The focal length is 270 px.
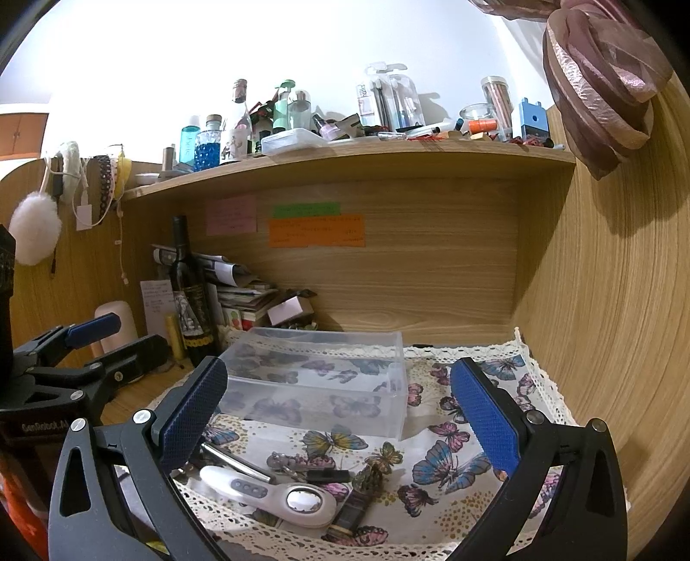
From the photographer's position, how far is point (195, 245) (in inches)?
24.62

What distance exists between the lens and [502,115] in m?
0.322

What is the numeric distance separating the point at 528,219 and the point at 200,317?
2.075 feet

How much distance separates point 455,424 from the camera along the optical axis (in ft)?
0.957

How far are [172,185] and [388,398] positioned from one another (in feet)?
1.443

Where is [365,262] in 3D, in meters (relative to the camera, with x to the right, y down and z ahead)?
(0.057, -0.049, 0.537)

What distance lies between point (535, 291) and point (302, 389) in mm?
406

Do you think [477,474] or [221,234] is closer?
[477,474]

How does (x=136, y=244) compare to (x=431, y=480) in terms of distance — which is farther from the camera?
(x=136, y=244)

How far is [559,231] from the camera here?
0.282 metres

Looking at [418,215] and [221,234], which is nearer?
[418,215]

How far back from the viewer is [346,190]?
50.9cm

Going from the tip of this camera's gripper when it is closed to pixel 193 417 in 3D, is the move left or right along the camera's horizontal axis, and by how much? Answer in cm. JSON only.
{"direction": "left", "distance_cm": 5.1}

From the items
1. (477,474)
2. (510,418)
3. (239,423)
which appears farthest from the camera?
(239,423)

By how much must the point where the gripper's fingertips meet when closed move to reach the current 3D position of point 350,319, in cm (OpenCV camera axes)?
(2.7, 3.6, 44.4)

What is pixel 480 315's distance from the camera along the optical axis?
503 millimetres

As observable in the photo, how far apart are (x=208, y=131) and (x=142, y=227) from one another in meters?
0.275

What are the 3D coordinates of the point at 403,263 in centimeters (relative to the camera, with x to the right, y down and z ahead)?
(13.0, -4.6, 52.0)

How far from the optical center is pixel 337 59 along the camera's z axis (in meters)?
0.447

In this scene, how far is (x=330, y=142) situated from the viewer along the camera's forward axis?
0.972ft

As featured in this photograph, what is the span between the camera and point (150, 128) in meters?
0.595

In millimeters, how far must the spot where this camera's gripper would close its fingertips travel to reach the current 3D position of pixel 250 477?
202

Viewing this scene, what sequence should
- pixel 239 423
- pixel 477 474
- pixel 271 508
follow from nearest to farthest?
pixel 271 508, pixel 477 474, pixel 239 423

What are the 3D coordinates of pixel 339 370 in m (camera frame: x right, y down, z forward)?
(0.003, 0.147, 0.451)

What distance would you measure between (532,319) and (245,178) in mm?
540

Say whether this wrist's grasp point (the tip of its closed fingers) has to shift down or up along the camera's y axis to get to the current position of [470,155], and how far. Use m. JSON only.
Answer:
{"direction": "up", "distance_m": 0.195}

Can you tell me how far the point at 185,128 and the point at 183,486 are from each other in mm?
625
